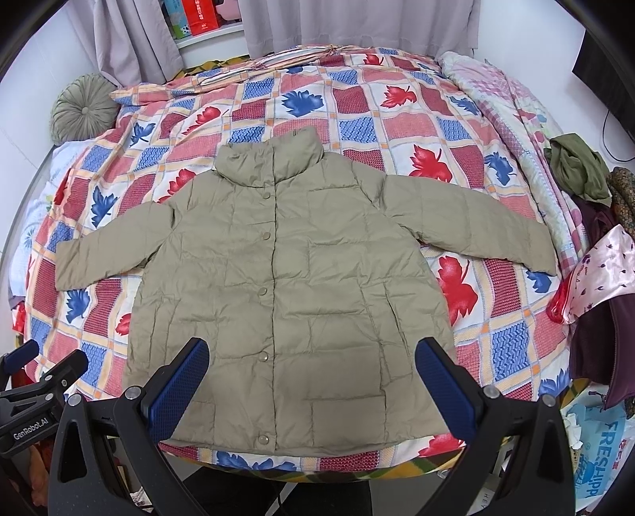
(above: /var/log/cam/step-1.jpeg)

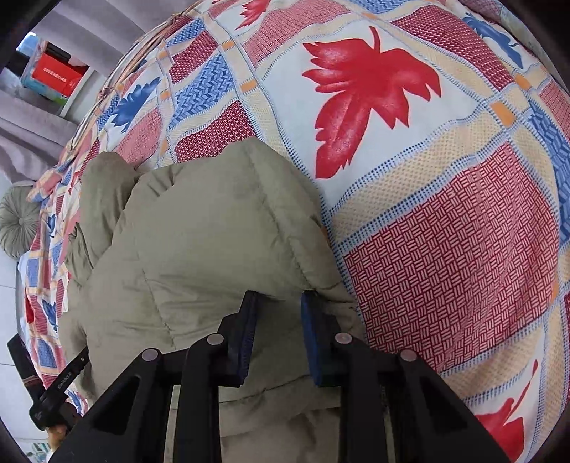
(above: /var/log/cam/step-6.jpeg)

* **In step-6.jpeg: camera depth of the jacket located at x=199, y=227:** 10.7 cm
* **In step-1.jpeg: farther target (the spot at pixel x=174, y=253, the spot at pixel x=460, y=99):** the spot at pixel x=460, y=99
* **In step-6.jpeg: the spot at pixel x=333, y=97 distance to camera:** 12.6 cm
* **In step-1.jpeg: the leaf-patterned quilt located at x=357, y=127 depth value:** 52.6 cm
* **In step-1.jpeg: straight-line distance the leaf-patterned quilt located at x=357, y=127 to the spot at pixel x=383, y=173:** 17.5 cm
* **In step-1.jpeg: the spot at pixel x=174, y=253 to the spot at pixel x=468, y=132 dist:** 78.1 cm
